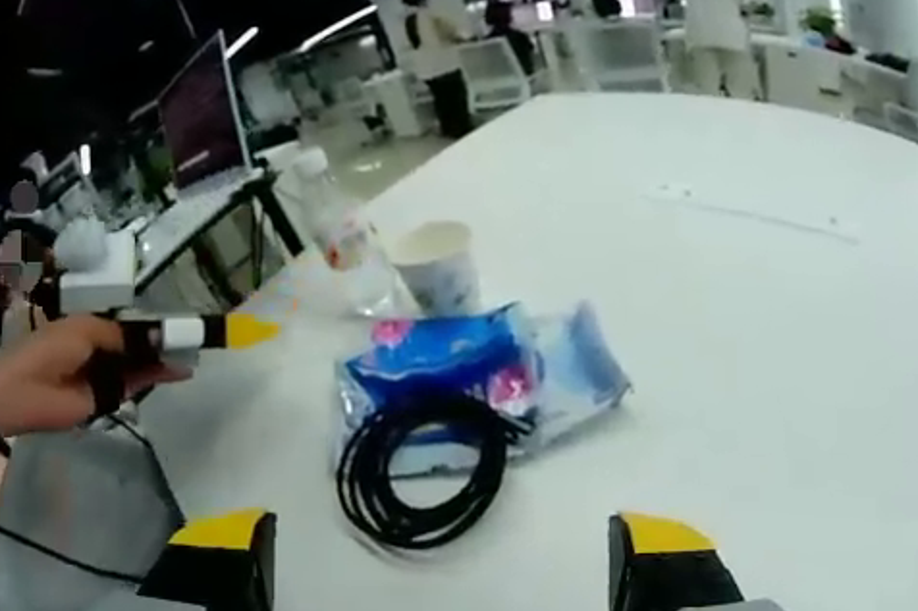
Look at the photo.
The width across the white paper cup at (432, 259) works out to 2.3 inches.
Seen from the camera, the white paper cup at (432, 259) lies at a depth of 12.5 inches.
